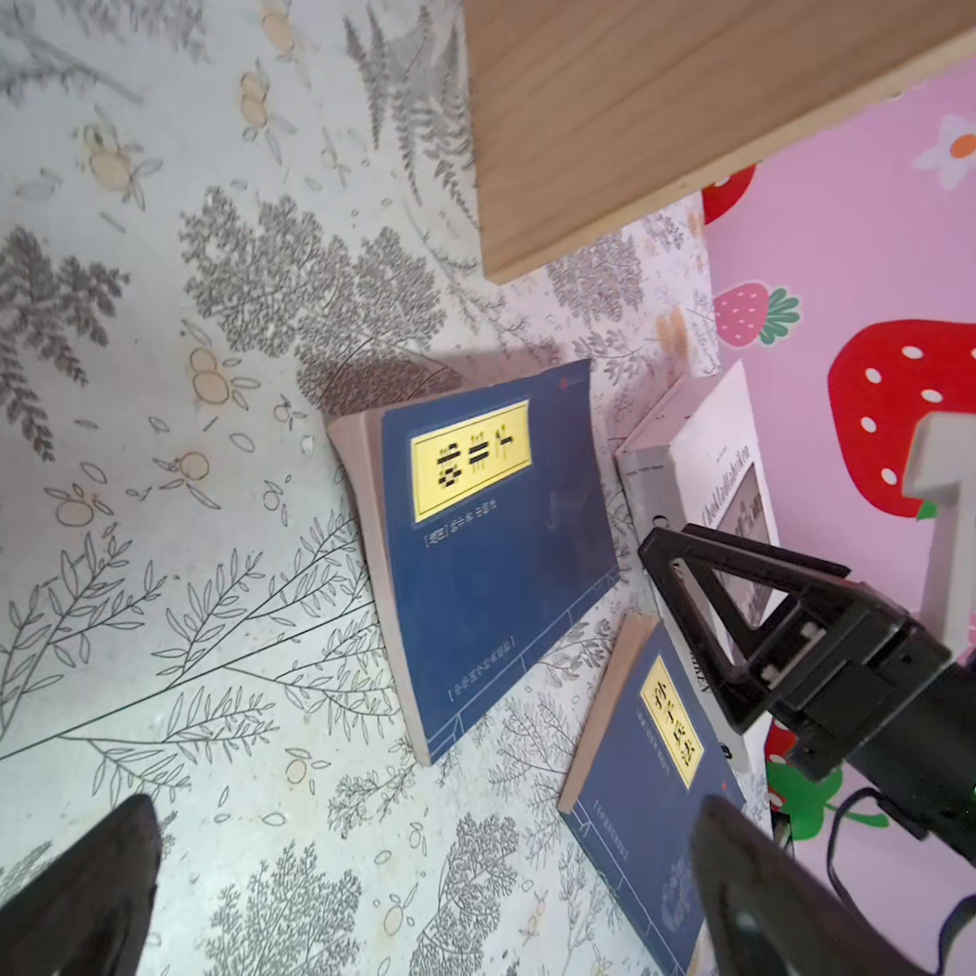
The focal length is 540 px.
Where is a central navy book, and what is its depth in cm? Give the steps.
Position in the image: (475, 479)
Edges: (457, 390), (530, 667)
Apparent size = sqrt((530 - 457)**2 + (667 - 390)**2) = 286 px
Physical size ~ 13.1 cm
Distance = focal length * physical size / apparent size = 540 * 13.1 / 286 = 24.7 cm
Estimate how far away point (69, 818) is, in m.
0.13
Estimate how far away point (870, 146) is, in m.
0.54
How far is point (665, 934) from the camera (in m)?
0.34
